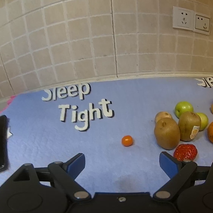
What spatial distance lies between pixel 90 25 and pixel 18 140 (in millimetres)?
386

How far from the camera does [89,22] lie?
388mm

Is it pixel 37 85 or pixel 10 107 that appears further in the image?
pixel 37 85

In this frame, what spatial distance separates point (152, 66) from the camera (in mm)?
480

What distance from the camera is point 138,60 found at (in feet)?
1.535

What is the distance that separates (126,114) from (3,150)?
312 mm

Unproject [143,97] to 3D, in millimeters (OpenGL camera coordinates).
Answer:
(110, 28, -404)

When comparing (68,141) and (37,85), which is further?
(37,85)

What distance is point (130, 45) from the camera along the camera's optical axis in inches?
17.17

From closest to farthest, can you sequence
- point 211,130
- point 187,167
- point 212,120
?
point 187,167, point 211,130, point 212,120

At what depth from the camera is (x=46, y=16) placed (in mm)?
361

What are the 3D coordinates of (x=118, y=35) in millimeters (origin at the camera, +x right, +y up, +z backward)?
(33, 233, -416)

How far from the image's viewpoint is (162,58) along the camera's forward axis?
46.1cm

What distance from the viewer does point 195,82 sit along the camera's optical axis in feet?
1.463

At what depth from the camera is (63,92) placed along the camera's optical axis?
0.463 meters

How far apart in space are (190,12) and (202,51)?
0.547 ft

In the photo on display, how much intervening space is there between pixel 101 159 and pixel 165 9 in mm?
484

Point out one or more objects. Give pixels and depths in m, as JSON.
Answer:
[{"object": "strawberry", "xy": [185, 152], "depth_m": 0.206}, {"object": "blue mat", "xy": [102, 154], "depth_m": 0.259}]
